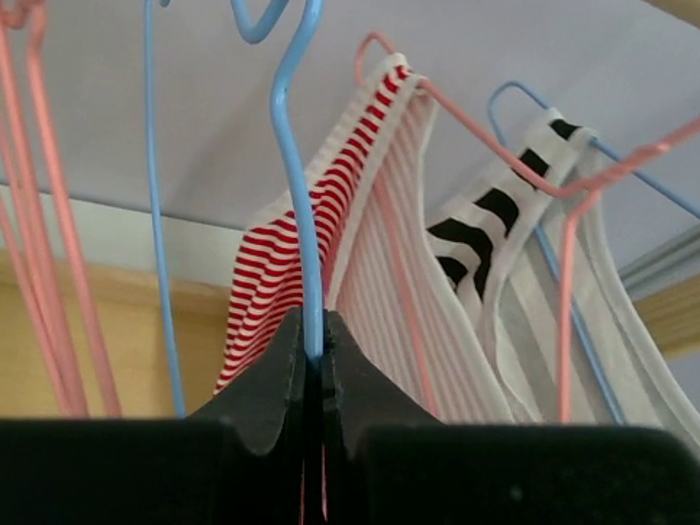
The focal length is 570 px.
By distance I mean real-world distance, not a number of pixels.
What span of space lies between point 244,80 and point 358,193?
21.6 cm

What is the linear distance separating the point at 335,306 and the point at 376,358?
6.0 centimetres

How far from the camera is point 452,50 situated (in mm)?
510

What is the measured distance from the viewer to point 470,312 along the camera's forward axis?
1.448ft

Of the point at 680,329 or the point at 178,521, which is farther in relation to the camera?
the point at 680,329

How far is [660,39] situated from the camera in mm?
522

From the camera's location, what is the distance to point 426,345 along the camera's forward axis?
0.298 m

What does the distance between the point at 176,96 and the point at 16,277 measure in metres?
0.226

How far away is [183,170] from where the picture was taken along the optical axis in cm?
62.2

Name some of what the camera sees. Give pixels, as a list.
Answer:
- bare blue hanger (300,197)

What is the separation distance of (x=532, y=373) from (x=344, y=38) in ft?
1.036

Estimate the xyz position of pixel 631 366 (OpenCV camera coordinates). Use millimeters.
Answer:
(175, 65, 359)

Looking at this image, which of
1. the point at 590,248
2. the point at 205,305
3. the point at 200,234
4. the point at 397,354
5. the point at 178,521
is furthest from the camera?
the point at 200,234

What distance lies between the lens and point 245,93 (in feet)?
1.745

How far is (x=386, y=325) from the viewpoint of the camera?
335 millimetres

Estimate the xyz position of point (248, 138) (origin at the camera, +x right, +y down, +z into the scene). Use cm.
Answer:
(-10.7, -13.0, 58.7)

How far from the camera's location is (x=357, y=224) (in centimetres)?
37.9
